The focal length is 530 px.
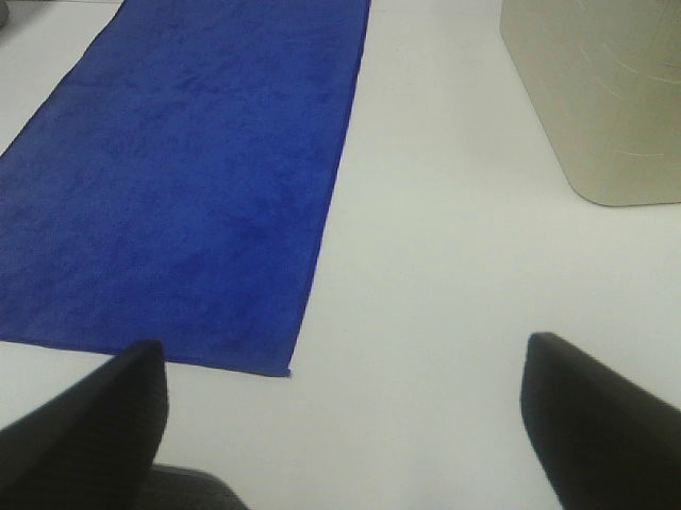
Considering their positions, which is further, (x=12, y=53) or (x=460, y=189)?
(x=12, y=53)

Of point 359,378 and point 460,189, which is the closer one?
point 359,378

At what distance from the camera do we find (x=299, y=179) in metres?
0.494

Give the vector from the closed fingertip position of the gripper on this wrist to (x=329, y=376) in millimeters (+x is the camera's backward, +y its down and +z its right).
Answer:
(-256, 68, -8)

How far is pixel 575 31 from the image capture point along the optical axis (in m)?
0.419

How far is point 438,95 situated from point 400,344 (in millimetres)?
294

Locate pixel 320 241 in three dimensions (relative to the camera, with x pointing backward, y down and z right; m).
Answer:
(-0.448, 0.004, -0.017)

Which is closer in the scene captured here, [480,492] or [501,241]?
[480,492]

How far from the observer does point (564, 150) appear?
1.562ft

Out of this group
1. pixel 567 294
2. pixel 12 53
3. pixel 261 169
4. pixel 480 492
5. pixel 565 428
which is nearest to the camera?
pixel 565 428

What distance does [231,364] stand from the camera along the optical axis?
384 millimetres

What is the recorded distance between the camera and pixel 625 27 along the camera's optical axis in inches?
13.73

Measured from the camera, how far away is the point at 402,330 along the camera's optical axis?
15.58 inches

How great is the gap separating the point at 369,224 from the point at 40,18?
20.71 inches

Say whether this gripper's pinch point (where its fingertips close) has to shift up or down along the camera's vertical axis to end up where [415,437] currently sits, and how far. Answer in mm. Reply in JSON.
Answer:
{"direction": "down", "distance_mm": 99}

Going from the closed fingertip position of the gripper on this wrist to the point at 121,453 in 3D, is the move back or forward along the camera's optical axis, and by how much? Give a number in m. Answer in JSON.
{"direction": "back", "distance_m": 0.023}

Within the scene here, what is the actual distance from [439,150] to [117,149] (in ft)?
1.029

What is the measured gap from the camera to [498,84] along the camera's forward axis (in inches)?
22.44

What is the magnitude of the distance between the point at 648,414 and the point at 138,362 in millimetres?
89

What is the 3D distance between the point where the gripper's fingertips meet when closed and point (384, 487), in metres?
0.245

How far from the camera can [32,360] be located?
39.1 cm

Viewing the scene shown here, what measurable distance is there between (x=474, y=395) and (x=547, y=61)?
0.308 meters

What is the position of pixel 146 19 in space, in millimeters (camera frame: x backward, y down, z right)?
(-666, -269, -241)

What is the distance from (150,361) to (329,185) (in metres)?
0.386

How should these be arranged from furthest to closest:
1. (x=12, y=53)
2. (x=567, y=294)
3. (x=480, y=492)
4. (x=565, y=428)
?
(x=12, y=53) → (x=567, y=294) → (x=480, y=492) → (x=565, y=428)

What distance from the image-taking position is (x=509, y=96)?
0.557m

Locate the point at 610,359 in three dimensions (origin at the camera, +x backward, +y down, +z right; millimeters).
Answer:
(-374, 86, 188)
